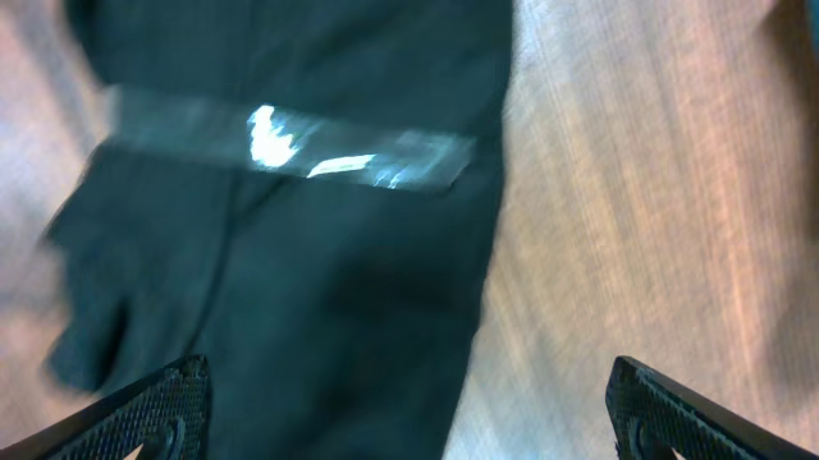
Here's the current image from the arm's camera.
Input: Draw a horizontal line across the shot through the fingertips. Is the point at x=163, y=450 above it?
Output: No.
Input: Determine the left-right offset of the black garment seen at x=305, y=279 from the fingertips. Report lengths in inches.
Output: For the black garment seen at x=305, y=279: 1.6in to the left.
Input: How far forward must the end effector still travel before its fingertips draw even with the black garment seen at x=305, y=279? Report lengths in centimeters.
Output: 6.5cm along the approach axis.
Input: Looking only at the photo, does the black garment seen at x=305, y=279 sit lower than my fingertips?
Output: No.
